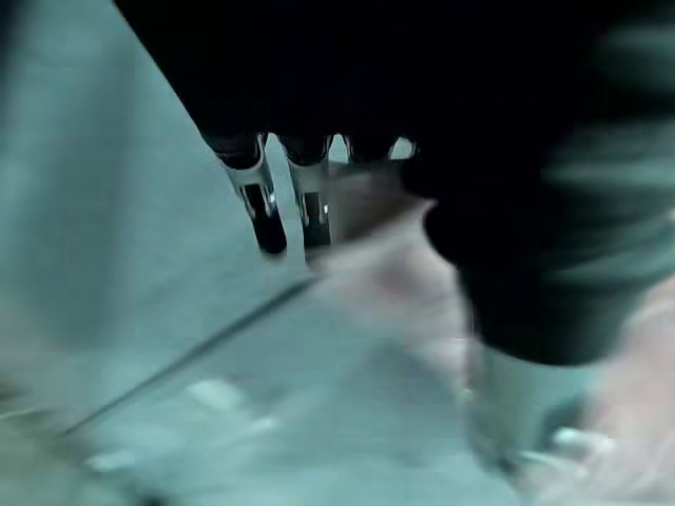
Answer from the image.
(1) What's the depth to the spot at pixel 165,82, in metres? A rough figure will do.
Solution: About 0.21 metres
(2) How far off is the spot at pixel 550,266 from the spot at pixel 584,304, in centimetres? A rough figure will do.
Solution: About 1 centimetre
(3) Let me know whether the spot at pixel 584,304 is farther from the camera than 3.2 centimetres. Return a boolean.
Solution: True
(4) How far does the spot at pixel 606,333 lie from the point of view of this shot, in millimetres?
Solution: About 66 millimetres
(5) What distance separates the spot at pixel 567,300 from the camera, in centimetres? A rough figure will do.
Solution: About 6 centimetres
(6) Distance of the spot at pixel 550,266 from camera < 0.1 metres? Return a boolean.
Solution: True
